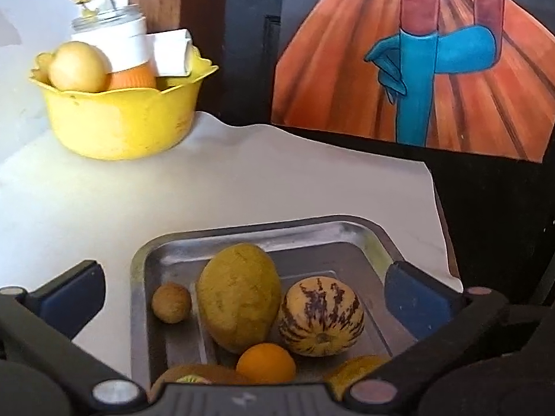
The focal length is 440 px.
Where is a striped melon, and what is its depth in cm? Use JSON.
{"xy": [320, 316], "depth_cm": 23.8}
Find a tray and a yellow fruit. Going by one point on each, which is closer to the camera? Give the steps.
Tray: at (352, 229), depth ≈ 36.4 cm
Yellow fruit: at (238, 296), depth ≈ 25.0 cm
Depths: 25.0 < 36.4
Closer to the camera: yellow fruit
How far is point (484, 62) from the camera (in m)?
0.724
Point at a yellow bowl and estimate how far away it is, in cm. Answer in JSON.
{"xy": [122, 113], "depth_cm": 42.0}
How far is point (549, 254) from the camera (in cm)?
87.7
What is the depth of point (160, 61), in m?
0.505
